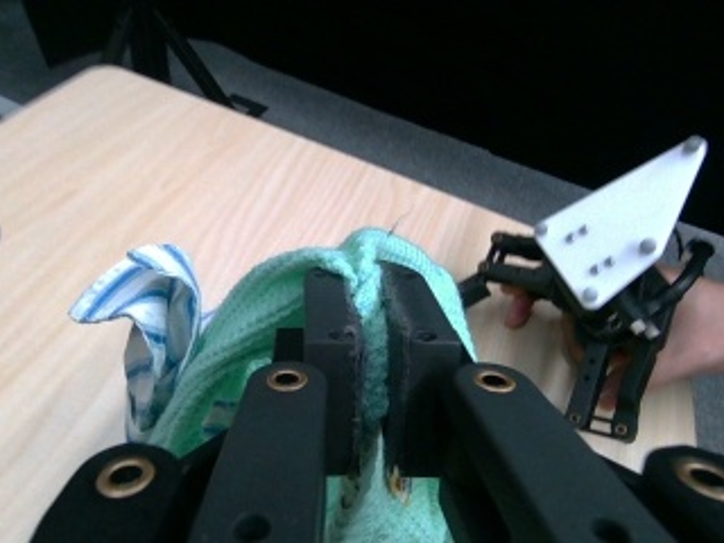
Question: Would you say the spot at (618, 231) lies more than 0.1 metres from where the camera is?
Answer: yes

